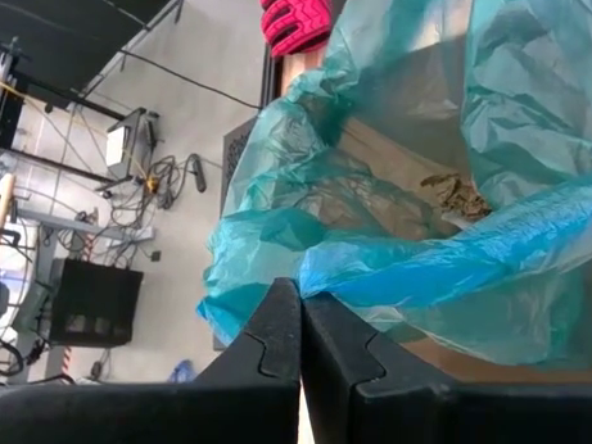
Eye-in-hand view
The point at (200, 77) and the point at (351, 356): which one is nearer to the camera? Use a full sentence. Between the point at (200, 77) and the point at (351, 356), the one closer to the camera is the point at (351, 356).
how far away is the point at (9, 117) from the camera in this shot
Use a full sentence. The estimated depth of the point at (9, 117) from the camera is 247 cm.
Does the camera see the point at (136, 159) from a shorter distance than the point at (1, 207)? no
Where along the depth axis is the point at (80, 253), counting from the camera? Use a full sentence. Measured from the camera, the point at (80, 253) is 268 cm away.
